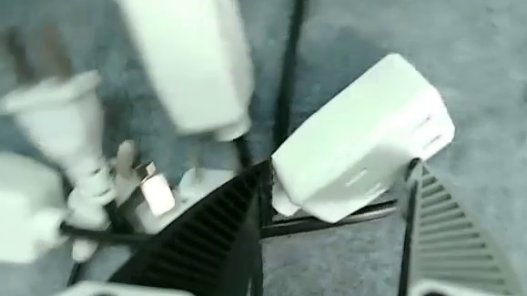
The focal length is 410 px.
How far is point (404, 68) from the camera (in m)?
0.10
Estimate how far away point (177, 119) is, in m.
0.11
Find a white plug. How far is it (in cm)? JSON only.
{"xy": [55, 95], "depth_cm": 10.3}
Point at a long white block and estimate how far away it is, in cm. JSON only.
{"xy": [182, 30], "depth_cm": 9.6}
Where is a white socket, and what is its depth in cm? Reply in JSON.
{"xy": [359, 140], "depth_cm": 10.3}
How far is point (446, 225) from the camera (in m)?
0.09
